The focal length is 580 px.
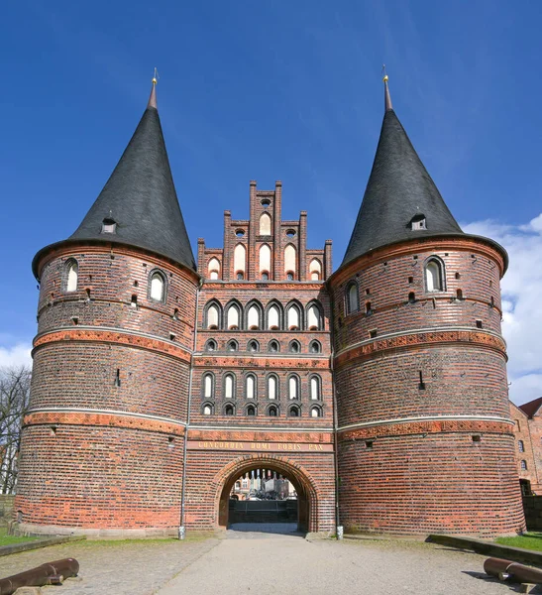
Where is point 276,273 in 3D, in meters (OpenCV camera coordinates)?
(0.23, -0.93, 22.08)

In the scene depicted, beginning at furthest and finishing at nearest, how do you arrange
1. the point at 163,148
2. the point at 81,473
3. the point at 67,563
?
the point at 163,148 → the point at 81,473 → the point at 67,563

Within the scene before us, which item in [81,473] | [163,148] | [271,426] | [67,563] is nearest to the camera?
[67,563]

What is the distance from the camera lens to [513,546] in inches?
517

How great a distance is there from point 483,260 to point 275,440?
9.20m

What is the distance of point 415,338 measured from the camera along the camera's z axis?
17.7 metres

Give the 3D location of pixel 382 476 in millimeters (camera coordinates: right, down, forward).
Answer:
(3391, 5417, 17422)

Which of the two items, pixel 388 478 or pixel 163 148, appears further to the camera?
pixel 163 148

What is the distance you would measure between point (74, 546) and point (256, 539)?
604cm

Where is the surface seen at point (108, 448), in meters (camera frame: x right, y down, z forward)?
(-4.83, 4.49, 17.11)

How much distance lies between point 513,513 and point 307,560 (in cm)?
697

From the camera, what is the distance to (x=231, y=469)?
19.7 metres

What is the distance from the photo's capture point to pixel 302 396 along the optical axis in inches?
812

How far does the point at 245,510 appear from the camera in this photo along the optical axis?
28406mm

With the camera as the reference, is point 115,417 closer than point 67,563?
No

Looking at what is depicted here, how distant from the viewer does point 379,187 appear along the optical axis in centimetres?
2188

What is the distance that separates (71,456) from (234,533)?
23.9 feet

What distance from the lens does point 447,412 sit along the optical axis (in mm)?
16828

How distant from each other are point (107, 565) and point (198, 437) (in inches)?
320

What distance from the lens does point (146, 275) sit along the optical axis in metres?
19.3

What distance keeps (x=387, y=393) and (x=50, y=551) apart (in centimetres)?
1033

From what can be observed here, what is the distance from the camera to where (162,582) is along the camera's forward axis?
9.95 m

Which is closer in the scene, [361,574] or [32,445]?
[361,574]
